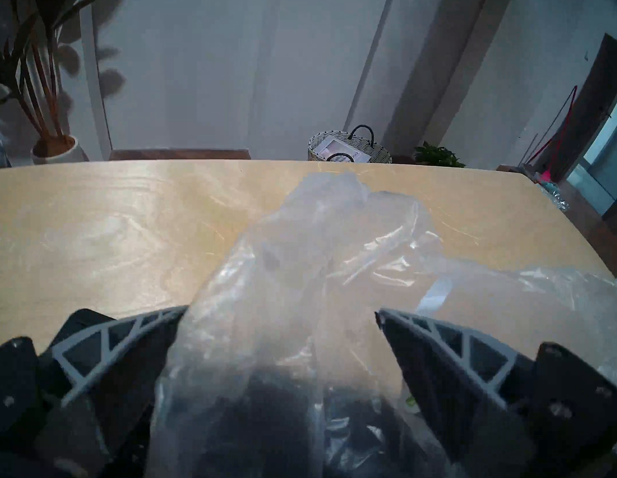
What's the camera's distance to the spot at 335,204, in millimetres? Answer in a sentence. The spot at 335,204 has a depth from the camera of 276 mm.
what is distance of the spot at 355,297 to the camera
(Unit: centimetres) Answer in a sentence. The z-distance from the camera to the spot at 355,297 is 19.5 cm.
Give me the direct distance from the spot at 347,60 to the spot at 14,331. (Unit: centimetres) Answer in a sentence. Measured in 3D, the distance from the spot at 347,60 to the spot at 14,331 is 154.7 cm.
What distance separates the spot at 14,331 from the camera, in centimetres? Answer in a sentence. From the lens, the spot at 14,331 is about 13.5 cm away.
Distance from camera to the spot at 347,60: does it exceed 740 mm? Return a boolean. True
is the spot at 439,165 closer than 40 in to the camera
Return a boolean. False
